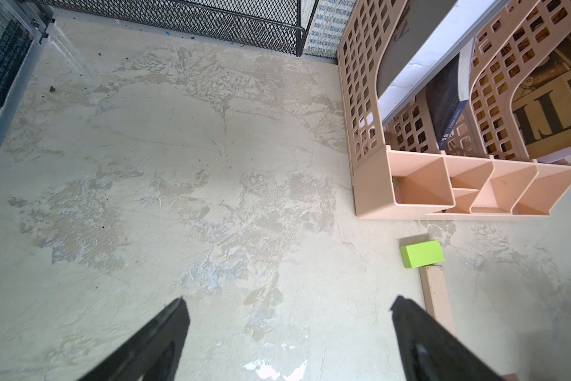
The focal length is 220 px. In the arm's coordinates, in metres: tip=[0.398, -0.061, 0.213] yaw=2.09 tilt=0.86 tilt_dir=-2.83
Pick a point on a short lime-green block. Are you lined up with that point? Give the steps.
Short lime-green block: at (424, 253)
Spot straight below the gripper: (263, 290)
Offset right in the image ≈ 0.233 m
Offset up in the image ≈ 0.042 m
Image right, in the arm's axes = (cos(yaw), sin(yaw)) = (cos(2.09), sin(2.09)) = (-0.496, 0.868)
Image up, in the arm's axes = (-sin(yaw), cos(yaw)) = (-0.868, -0.496)
Move = offset right × image right + offset up × image up = 0.233 × (-0.496, 0.868) + 0.042 × (-0.868, -0.496) = (-0.152, 0.181) m
Goal = tip + move = (0.398, -0.061) + (-0.152, 0.181) = (0.246, 0.120) m
Length of the move = √((-0.152)² + 0.181²) = 0.236 m
Lined up (within 0.02 m)? 0.236 ≥ 0.02, so no
